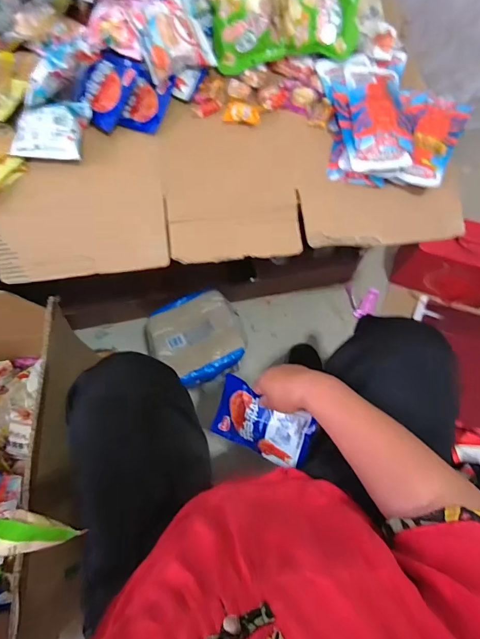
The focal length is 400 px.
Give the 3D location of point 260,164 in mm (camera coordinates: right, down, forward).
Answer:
(36, -271, 702)

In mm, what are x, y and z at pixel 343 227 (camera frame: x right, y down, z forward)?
(175, -154, 677)

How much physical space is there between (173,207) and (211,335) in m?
0.349

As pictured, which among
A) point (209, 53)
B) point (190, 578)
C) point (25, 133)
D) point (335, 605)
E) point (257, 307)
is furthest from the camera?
point (257, 307)

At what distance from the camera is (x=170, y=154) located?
680mm

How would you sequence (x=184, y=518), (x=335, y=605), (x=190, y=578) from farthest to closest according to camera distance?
(x=184, y=518)
(x=190, y=578)
(x=335, y=605)

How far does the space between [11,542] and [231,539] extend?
21.4cm

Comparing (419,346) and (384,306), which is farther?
(384,306)

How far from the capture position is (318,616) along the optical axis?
28.2 cm

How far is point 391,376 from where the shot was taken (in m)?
0.521

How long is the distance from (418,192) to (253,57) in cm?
38.6

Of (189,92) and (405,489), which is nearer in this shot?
(405,489)

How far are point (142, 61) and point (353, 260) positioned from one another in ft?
2.074

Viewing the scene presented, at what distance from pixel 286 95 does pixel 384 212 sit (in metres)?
0.283

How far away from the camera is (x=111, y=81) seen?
0.682 meters

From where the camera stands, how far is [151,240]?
0.656 metres

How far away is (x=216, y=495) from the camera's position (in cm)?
52.1

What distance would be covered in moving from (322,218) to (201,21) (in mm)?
429

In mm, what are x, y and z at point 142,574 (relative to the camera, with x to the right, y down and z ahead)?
(-107, 281, 429)

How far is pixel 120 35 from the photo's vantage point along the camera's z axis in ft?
2.309

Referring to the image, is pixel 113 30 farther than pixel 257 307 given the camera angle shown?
No

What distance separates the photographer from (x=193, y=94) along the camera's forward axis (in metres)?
0.720

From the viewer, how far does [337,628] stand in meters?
0.269
